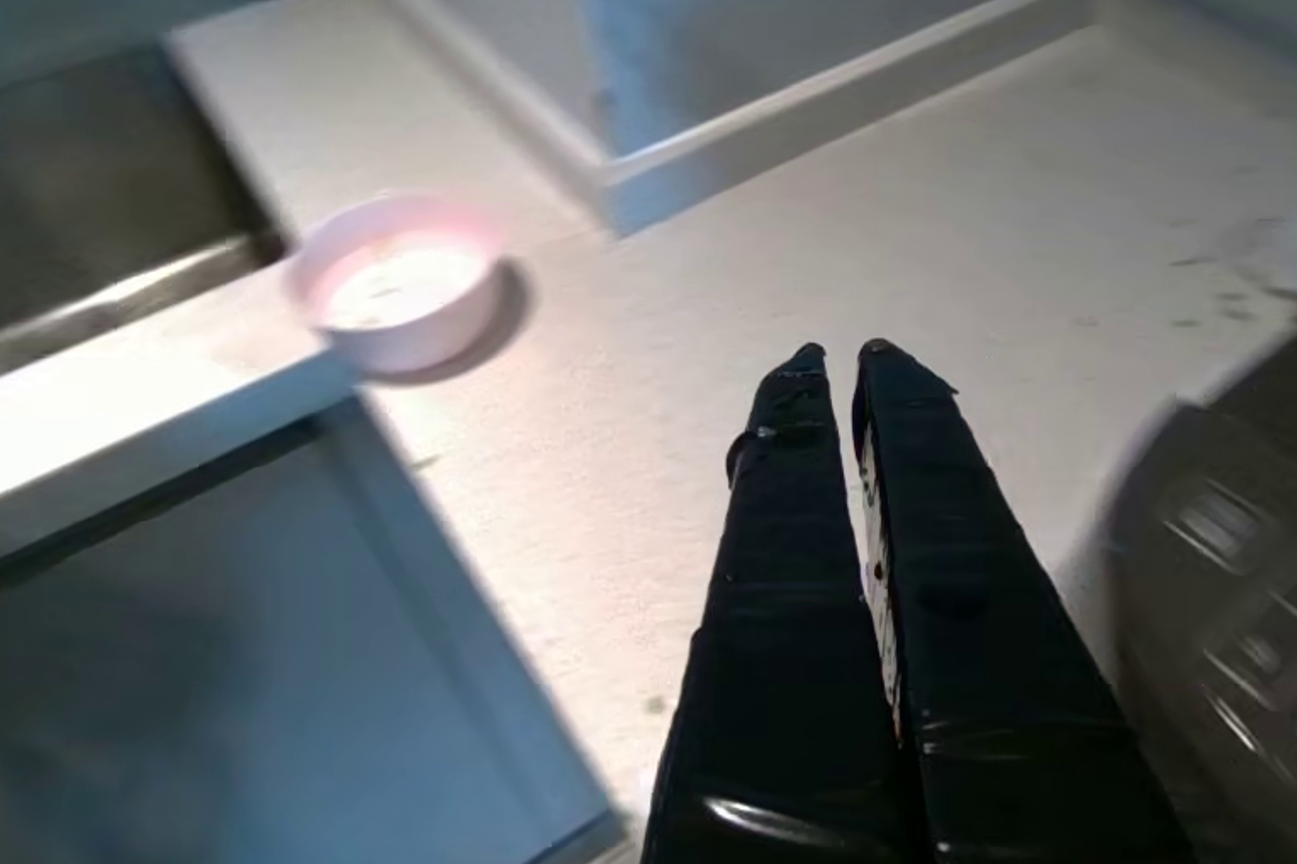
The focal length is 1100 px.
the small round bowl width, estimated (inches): 4.6
